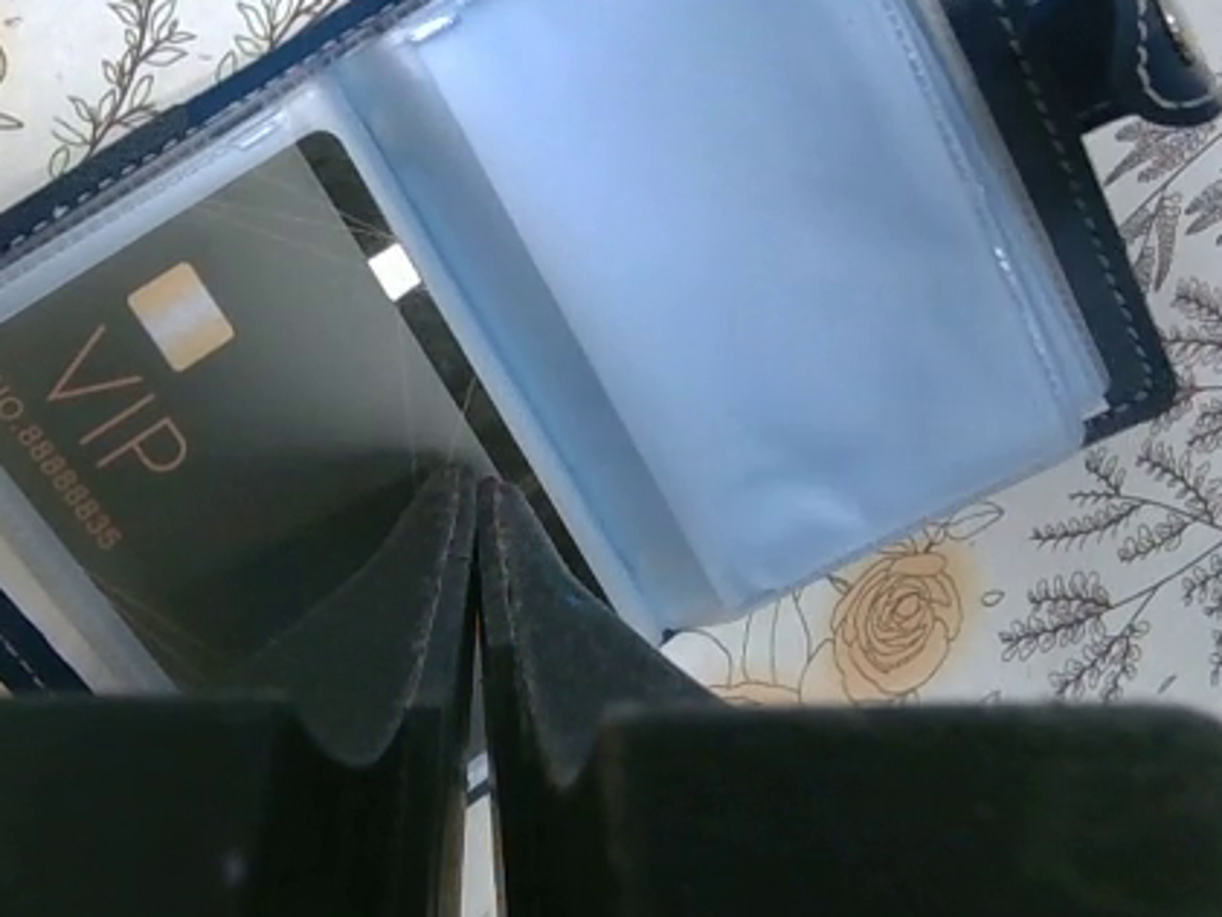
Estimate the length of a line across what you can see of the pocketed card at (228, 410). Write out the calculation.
Physical size ≈ 5.7 cm
Edges: (11, 539), (426, 294)
Size in pixels = sqrt((426 - 11)^2 + (539 - 294)^2) = 482 px
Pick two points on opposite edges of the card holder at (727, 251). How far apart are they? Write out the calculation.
Physical size ≈ 9.6 cm
Edges: (354, 5), (715, 617)
Size in pixels = sqrt((715 - 354)^2 + (617 - 5)^2) = 711 px
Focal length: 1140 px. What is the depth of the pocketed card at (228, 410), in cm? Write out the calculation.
Distance = focal length * physical size / size in pixels = 1140 * 5.7 / 482 = 13.5 cm
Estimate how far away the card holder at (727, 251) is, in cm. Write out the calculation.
Distance = focal length * physical size / size in pixels = 1140 * 9.6 / 711 = 15.4 cm
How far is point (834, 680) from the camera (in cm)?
19.0
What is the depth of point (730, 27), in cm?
14.0
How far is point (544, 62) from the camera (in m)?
0.140
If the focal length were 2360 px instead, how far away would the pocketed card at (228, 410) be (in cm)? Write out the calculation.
Distance = focal length * physical size / size in pixels = 2360 * 5.7 / 482 = 27.9 cm
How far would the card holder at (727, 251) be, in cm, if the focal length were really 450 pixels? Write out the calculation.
Distance = focal length * physical size / size in pixels = 450 * 9.6 / 711 = 6.1 cm
